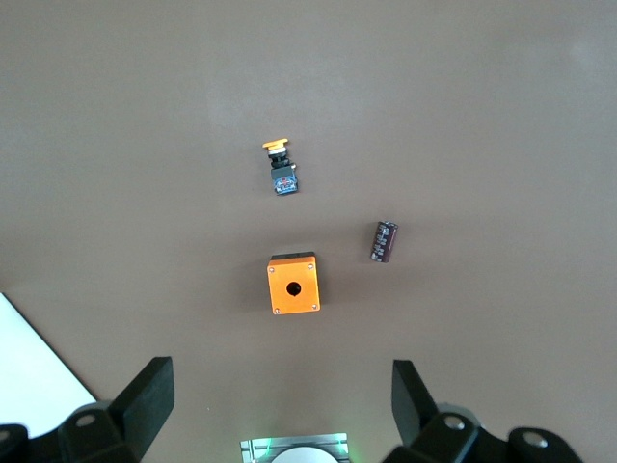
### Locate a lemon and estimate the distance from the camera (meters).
Not in view.

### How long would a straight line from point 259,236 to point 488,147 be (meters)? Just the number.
0.385

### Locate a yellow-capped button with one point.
281,169

